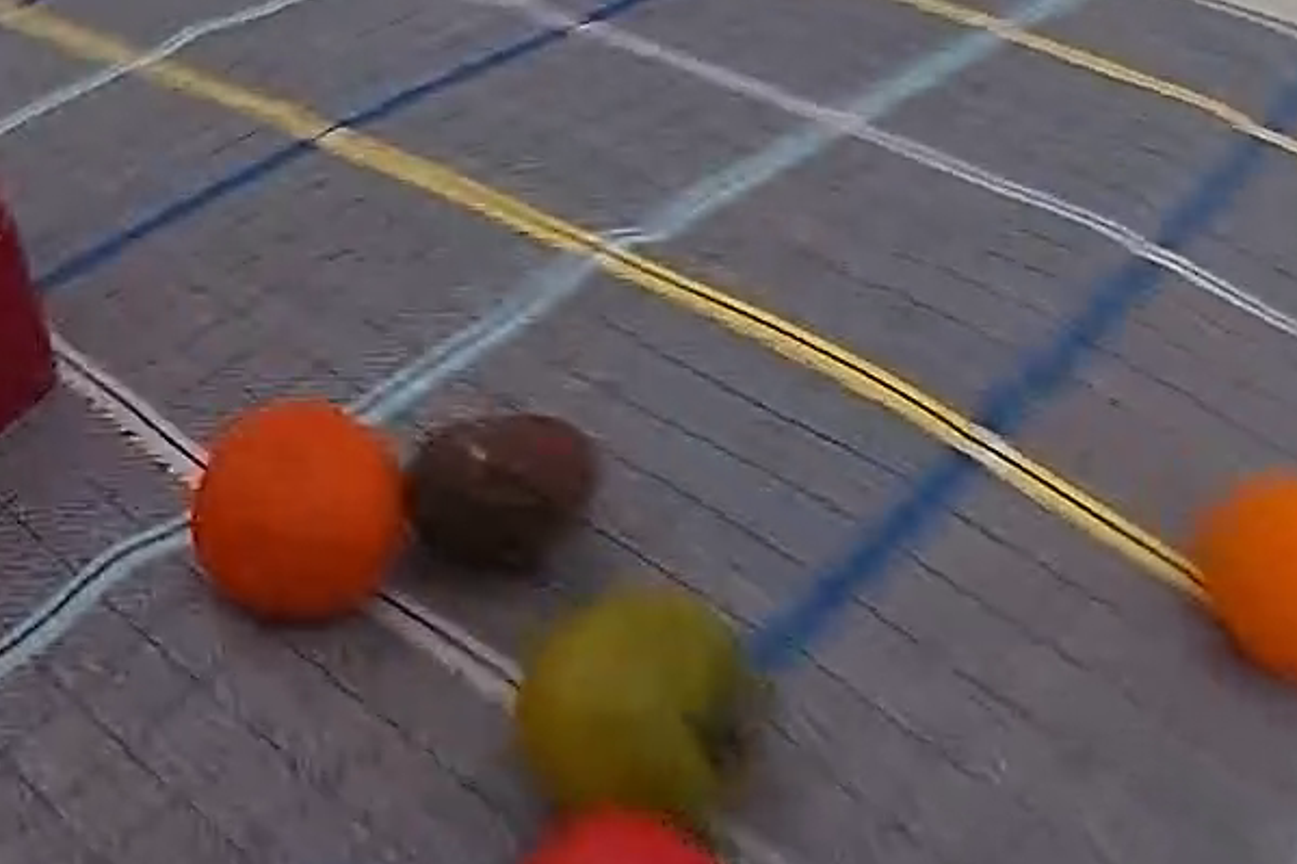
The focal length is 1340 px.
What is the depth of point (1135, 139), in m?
0.349
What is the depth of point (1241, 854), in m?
0.184
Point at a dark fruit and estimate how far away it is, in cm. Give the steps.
Location: (496, 488)
Edges: (408, 493), (592, 493)
Size in the image = 592 − 408 = 184 px
True size ≈ 3.3 cm
Distance = focal length × true size ÷ size in the image = 1340 × 3.3 ÷ 184 = 24.0 cm
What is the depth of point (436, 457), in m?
0.237
